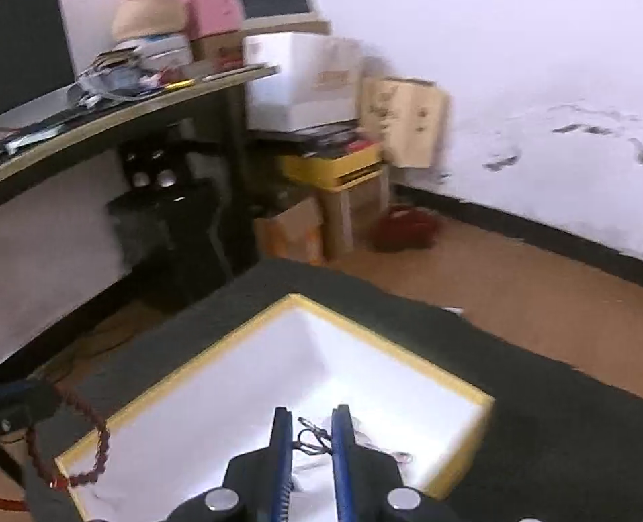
1. Is the spot at (444, 312) nearer to the camera than the spot at (494, 71), or the other way round? Answer in a sentence.
The nearer one is the spot at (444, 312).
2. What depth would a depth sensor at the camera report for the spot at (62, 97)? Tell me briefly.
Depth: 39.4 inches.
3. the depth at the spot at (641, 250)? Answer in a sentence.
The camera is 46.5 inches from the spot at (641, 250).
4. Is the spot at (603, 133) located more distant from the camera compared to the spot at (312, 496)?
Yes
